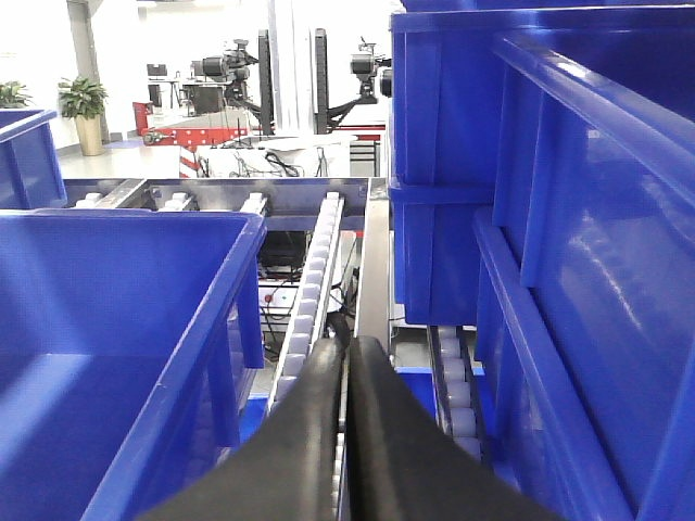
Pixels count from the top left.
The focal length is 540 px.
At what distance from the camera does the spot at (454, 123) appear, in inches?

Its depth is about 19.9 inches.

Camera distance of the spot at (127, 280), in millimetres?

548 millimetres, roughly.

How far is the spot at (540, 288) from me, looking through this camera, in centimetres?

It's about 36.9 centimetres away.

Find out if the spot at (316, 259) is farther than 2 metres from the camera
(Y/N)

N.

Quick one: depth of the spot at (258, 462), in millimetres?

70 millimetres or so.

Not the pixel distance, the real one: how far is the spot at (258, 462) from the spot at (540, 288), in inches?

Approximately 13.1 inches.

